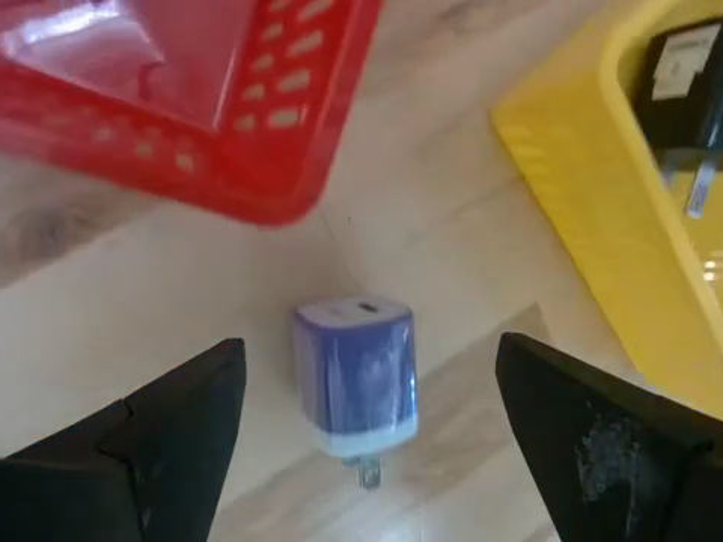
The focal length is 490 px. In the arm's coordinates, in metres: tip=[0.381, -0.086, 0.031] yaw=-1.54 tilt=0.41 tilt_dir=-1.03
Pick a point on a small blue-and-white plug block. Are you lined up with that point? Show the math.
Small blue-and-white plug block: at (357, 374)
Where the gripper would land: (351, 341)
Offset right in the image ≈ 0.001 m
Offset up in the image ≈ -0.008 m
Image right, in the arm's axes = (cos(yaw), sin(yaw)) = (cos(-1.54), sin(-1.54)) = (0.031, -1.000)
Image up, in the arm's axes = (-sin(yaw), cos(yaw)) = (1.000, 0.031)
Move = offset right × image right + offset up × image up = 0.001 × (0.031, -1.000) + (-0.008) × (1.000, 0.031) = (-0.008, -0.001) m
New position = tip + move = (0.381, -0.086) + (-0.008, -0.001) = (0.373, -0.087) m
Distance to move = √((-0.008)² + (-0.001)²) = 0.008 m
Lined up (within 0.02 m)? 0.008 < 0.02, so yes
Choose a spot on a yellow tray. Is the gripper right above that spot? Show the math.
Yellow tray: at (631, 226)
Where the gripper would land: (351, 341)
Offset right in the image ≈ 0.069 m
Offset up in the image ≈ 0.029 m
Image right, in the arm's axes = (cos(yaw), sin(yaw)) = (cos(-1.54), sin(-1.54)) = (0.031, -1.000)
Image up, in the arm's axes = (-sin(yaw), cos(yaw)) = (1.000, 0.031)
Move = offset right × image right + offset up × image up = 0.069 × (0.031, -1.000) + 0.029 × (1.000, 0.031) = (0.031, -0.068) m
New position = tip + move = (0.381, -0.086) + (0.031, -0.068) = (0.412, -0.154) m
Distance to move = √(0.031² + (-0.068)²) = 0.075 m
Lined up (within 0.02 m)? 0.075 ≥ 0.02, so no
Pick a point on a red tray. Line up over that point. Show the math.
Red tray: at (149, 91)
Where the gripper would land: (351, 341)
Offset right in the image ≈ -0.045 m
Offset up in the image ≈ 0.062 m
Image right, in the arm's axes = (cos(yaw), sin(yaw)) = (cos(-1.54), sin(-1.54)) = (0.031, -1.000)
Image up, in the arm's axes = (-sin(yaw), cos(yaw)) = (1.000, 0.031)
Move = offset right × image right + offset up × image up = -0.045 × (0.031, -1.000) + 0.062 × (1.000, 0.031) = (0.061, 0.047) m
New position = tip + move = (0.381, -0.086) + (0.061, 0.047) = (0.442, -0.039) m
Distance to move = √(0.061² + 0.047²) = 0.077 m
Lined up to begin with (within 0.02 m)? 0.077 ≥ 0.02, so no
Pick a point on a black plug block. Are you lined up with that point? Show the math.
Black plug block: at (720, 91)
Where the gripper would land: (351, 341)
Offset right in the image ≈ 0.109 m
Offset up in the image ≈ 0.067 m
Image right, in the arm's axes = (cos(yaw), sin(yaw)) = (cos(-1.54), sin(-1.54)) = (0.031, -1.000)
Image up, in the arm's axes = (-sin(yaw), cos(yaw)) = (1.000, 0.031)
Move = offset right × image right + offset up × image up = 0.109 × (0.031, -1.000) + 0.067 × (1.000, 0.031) = (0.070, -0.107) m
New position = tip + move = (0.381, -0.086) + (0.070, -0.107) = (0.451, -0.193) m
Distance to move = √(0.070² + (-0.107)²) = 0.128 m
Lined up (within 0.02 m)? 0.128 ≥ 0.02, so no
